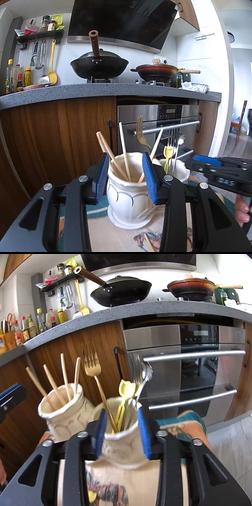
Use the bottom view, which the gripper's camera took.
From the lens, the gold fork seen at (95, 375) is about 7.7 inches away.
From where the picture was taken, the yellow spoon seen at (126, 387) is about 7.2 inches away.
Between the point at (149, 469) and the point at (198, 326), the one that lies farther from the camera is the point at (198, 326).
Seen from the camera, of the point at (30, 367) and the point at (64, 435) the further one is the point at (30, 367).
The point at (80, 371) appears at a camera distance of 18.1 inches.
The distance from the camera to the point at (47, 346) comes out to 16.2 inches.
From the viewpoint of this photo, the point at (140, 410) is 4.4 inches away.
